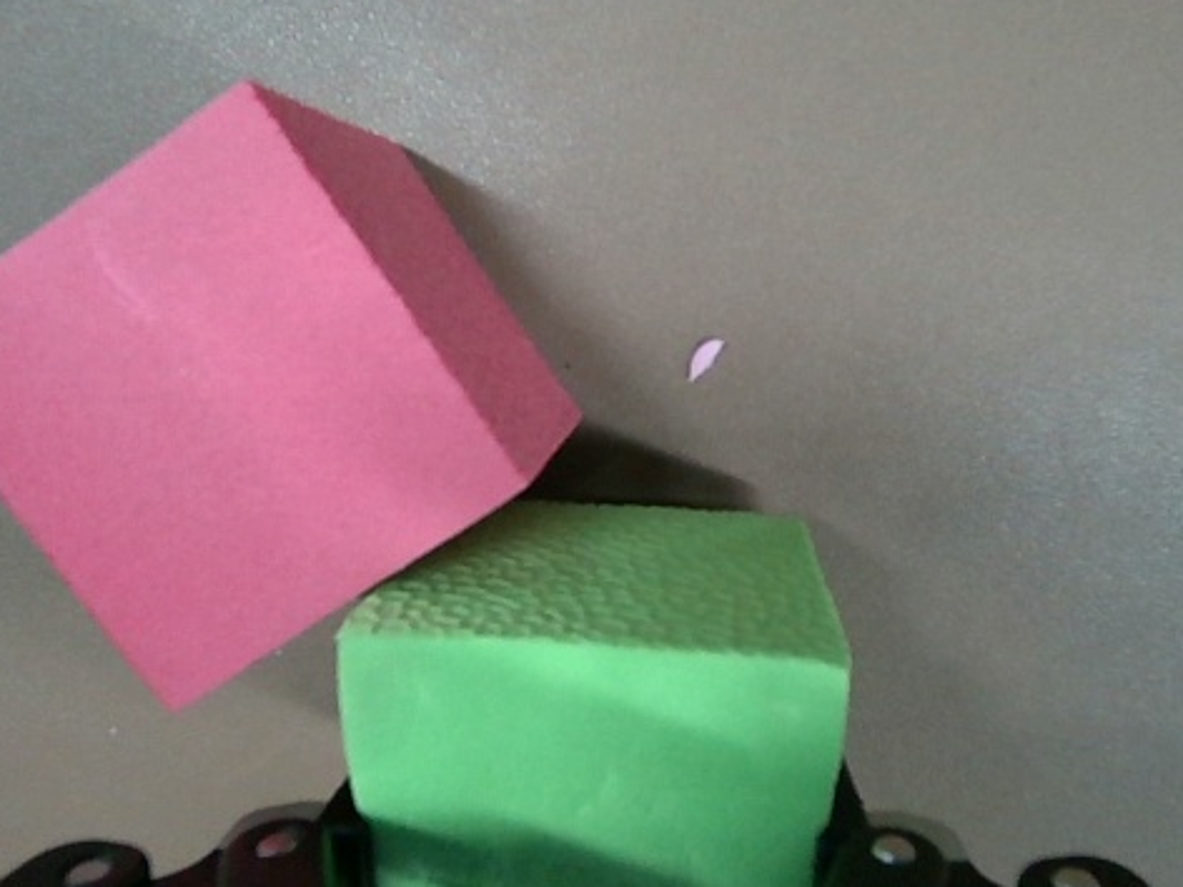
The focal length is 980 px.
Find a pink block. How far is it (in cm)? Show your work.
Position in the image: (244, 384)
Opposite edges: (100, 187), (383, 577)
Size in pixels = sqrt((383 - 100)^2 + (577 - 187)^2) = 482 px
Physical size: about 5.9 cm
Distance from the camera = focal length * physical size / size in pixels = 980 * 5.9 / 482 = 12.0 cm
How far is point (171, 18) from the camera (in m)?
0.171
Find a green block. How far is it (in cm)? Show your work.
Position in the image: (595, 702)
Opposite edges: (349, 756), (840, 756)
Size in pixels = 840 - 349 = 491 px
Physical size: about 5.8 cm
Distance from the camera = focal length * physical size / size in pixels = 980 * 5.8 / 491 = 11.6 cm
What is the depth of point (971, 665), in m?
0.189
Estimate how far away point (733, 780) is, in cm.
11.3
